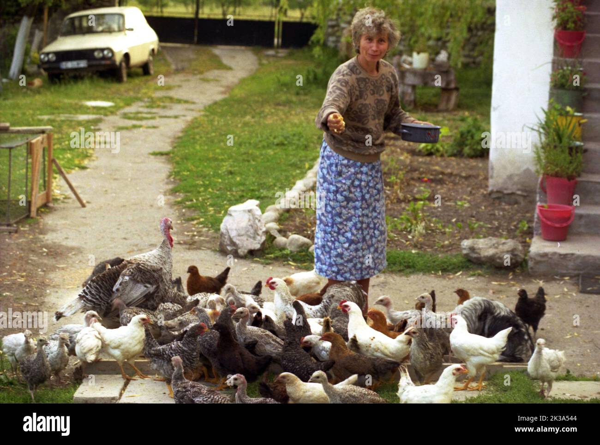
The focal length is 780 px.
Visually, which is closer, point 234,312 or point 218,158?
point 234,312

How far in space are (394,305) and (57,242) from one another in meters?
3.85

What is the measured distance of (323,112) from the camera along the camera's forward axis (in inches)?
203

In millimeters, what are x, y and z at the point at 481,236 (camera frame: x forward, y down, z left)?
(8688, 160, -2022)

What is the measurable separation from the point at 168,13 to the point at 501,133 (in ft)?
52.2

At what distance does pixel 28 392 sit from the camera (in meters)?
5.00

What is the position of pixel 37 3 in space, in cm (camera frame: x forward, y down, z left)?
(1795, -505, 605)

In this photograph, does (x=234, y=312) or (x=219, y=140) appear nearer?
(x=234, y=312)

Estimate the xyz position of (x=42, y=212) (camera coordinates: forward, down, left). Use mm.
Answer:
(9523, -119, 3149)

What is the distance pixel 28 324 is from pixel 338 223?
2607 millimetres

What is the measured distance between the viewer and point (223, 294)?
22.0ft

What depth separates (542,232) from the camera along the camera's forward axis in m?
7.90

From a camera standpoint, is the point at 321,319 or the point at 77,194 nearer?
the point at 321,319

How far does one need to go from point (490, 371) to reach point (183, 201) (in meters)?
5.83

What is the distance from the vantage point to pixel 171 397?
16.0 ft

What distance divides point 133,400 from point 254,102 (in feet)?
47.7

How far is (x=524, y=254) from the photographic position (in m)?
7.77

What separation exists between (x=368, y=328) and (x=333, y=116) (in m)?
1.42

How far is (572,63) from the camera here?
912cm

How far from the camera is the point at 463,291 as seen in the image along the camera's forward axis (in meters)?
6.16

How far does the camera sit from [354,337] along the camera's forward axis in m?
5.14
